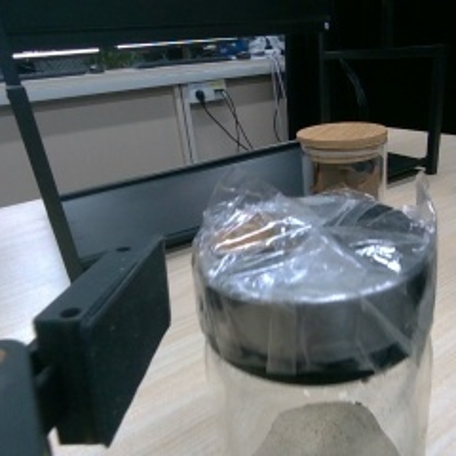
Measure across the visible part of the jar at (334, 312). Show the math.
True span ≈ 5.0 cm
Endpoints: (198, 312), (432, 312)
Apparent span = 432 - 198 = 234 px
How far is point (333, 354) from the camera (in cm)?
7.7
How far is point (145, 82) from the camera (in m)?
1.591
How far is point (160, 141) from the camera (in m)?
1.744
